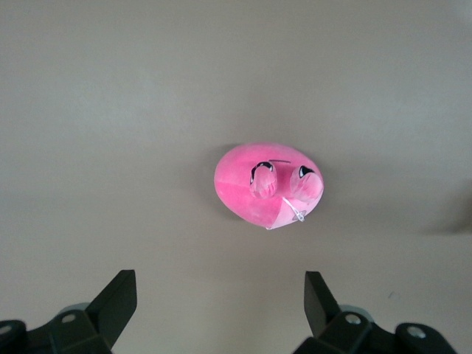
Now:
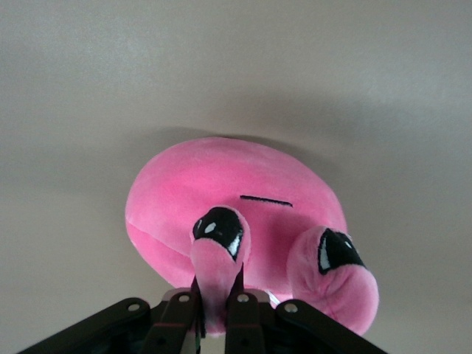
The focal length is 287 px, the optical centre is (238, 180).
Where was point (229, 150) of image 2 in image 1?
[262, 144]
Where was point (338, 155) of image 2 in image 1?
[317, 147]
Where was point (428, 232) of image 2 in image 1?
[379, 188]
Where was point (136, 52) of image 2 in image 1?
[211, 108]
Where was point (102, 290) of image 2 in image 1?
[193, 242]
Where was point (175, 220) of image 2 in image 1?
[243, 172]
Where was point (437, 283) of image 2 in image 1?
[394, 221]
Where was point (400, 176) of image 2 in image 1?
[354, 156]
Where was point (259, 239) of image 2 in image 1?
[280, 173]
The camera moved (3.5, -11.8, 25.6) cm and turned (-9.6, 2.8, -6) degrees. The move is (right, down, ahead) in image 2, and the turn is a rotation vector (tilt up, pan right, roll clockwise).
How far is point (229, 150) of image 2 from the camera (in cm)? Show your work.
Same point in image 1: (262, 144)
Lens distortion: small
With the camera's turn undone = (262, 144) rotated by (9.6, -2.8, 6) degrees = (255, 96)
Disparity in y = 96 - 150 = -54 px
Pixels from centre = 96 - 180 = -84 px
Depth = (focal length × move down - pixels from centre × move ahead) / disparity = (287 × (-11.8) - (-84) × 25.6) / (-54) = (-3386.6 - (-2150.4)) / (-54) = -1236.2 / (-54) = 22.9 cm
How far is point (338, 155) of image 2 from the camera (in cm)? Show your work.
Same point in image 1: (317, 147)
Lens distortion: small
With the camera's turn undone = (317, 147) rotated by (9.6, -2.8, 6) degrees = (310, 106)
Disparity in y = 106 - 155 = -49 px
Pixels from centre = 106 - 180 = -74 px
Depth = (focal length × move down - pixels from centre × move ahead) / disparity = (287 × (-11.8) - (-74) × 25.6) / (-49) = (-3386.6 - (-1894.4)) / (-49) = -1492.2 / (-49) = 30.5 cm
